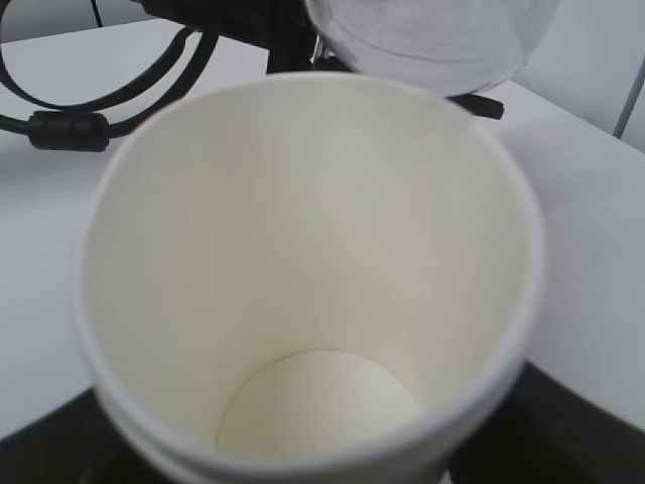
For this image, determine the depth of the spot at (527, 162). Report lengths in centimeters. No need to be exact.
Approx. 34 centimeters
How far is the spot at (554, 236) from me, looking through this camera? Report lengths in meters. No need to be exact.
Approx. 0.28 meters
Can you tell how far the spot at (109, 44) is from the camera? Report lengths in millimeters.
Approx. 563 millimeters
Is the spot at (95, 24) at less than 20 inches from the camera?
No
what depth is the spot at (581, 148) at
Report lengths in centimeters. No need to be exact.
Approx. 35 centimeters
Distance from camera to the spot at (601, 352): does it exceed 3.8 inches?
Yes
